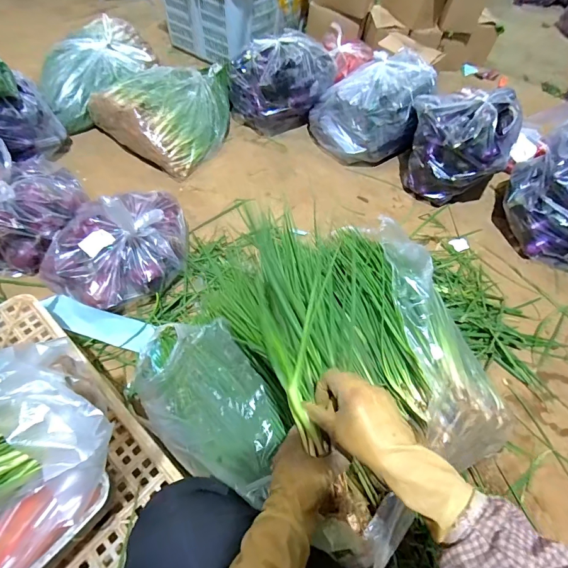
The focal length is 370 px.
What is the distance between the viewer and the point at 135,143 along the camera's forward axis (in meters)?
1.200

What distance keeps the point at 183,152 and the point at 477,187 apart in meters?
0.986

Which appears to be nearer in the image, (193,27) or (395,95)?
(395,95)

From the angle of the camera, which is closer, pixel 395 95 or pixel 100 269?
pixel 100 269

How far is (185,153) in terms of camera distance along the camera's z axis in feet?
4.008

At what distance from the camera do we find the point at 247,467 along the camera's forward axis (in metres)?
0.497

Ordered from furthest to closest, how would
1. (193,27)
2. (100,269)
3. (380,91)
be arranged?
(193,27), (380,91), (100,269)

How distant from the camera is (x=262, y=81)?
1.264 m

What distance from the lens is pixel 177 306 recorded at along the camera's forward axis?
3.077 ft

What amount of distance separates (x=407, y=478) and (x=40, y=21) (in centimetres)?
254.2

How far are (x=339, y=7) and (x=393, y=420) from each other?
1873 millimetres

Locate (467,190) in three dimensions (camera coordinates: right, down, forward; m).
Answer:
(0.612, -0.312, 1.245)

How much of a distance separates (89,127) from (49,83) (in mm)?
172

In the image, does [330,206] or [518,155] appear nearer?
[330,206]

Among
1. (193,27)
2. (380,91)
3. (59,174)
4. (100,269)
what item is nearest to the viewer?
(100,269)

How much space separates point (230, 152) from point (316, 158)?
305mm

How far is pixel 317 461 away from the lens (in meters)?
0.397

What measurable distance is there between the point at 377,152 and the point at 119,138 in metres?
0.871

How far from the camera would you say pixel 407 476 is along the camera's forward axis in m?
0.345

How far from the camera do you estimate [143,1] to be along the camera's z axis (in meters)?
1.958

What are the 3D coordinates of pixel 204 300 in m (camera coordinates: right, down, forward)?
(-0.204, 0.043, 0.955)

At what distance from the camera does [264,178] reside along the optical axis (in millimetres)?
1261

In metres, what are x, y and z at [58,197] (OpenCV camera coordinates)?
(-0.599, -0.230, 0.990)
